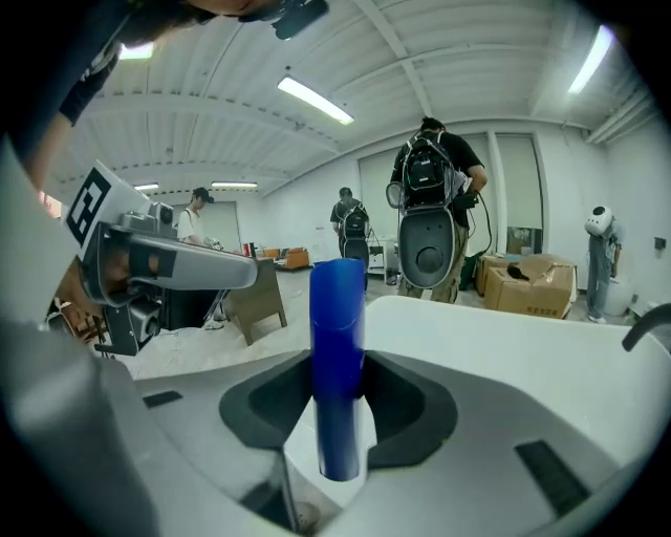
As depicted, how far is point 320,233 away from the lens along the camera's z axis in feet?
12.290

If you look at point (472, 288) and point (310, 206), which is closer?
point (472, 288)

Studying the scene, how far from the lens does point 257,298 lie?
141.7 centimetres

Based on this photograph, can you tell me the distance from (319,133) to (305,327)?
346.0cm

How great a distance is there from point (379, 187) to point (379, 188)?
0.077 feet

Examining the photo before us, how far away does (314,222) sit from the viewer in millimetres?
4310

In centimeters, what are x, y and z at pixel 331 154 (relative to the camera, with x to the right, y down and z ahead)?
(-15.3, -275.0, 327.5)

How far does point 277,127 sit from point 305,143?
1.074 m

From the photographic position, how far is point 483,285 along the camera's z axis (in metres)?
1.620

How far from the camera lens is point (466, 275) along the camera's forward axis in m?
1.945

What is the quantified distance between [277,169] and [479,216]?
4.951m

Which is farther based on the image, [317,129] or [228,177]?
[228,177]

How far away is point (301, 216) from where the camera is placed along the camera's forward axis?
4.529 meters

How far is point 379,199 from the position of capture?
126.55 inches

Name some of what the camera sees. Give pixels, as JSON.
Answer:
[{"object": "bottle", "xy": [338, 316]}, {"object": "tub", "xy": [503, 337]}]

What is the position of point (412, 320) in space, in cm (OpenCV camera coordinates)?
(31.4, 21.2, 61.9)

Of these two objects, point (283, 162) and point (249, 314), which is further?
point (283, 162)

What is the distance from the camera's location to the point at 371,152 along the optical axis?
295.3cm
